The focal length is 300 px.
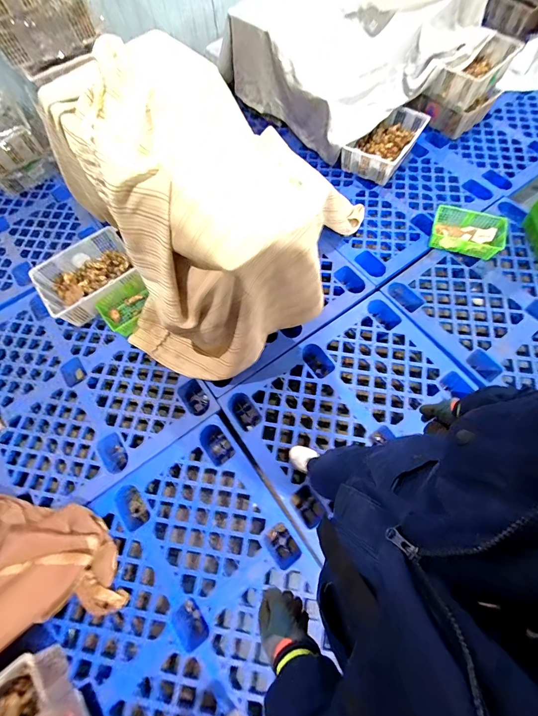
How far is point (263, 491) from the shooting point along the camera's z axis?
1268 millimetres

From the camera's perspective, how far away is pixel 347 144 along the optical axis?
62.11 inches

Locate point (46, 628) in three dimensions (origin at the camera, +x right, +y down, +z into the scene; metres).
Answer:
(-0.800, 0.976, 1.088)

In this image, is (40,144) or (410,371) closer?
(410,371)

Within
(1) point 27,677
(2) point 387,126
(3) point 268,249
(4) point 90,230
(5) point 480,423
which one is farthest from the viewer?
(4) point 90,230

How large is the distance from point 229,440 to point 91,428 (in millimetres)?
653

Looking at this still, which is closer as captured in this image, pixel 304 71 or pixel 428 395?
pixel 428 395

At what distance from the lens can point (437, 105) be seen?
153.4 cm

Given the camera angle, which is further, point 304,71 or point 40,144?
point 40,144

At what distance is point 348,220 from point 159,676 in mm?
2056

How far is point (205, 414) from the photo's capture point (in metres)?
1.389

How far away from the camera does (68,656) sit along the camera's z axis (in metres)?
1.075

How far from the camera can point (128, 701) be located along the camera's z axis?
1021 millimetres

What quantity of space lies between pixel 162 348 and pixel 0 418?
2.693 ft

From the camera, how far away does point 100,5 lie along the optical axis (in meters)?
1.705

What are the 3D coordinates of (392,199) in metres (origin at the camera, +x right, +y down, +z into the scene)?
(0.675, -0.871, 1.655)

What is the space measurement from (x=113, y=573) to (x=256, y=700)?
648 millimetres

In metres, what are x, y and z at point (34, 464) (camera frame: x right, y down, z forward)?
(-1.040, 0.473, 1.339)

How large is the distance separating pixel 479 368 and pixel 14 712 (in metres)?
2.096

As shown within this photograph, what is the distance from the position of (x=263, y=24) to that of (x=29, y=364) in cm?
202.0

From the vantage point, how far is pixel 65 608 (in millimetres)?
1156

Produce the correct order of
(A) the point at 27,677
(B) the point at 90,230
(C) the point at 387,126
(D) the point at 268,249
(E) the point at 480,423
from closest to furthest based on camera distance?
(E) the point at 480,423 → (D) the point at 268,249 → (A) the point at 27,677 → (C) the point at 387,126 → (B) the point at 90,230

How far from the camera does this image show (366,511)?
0.438m
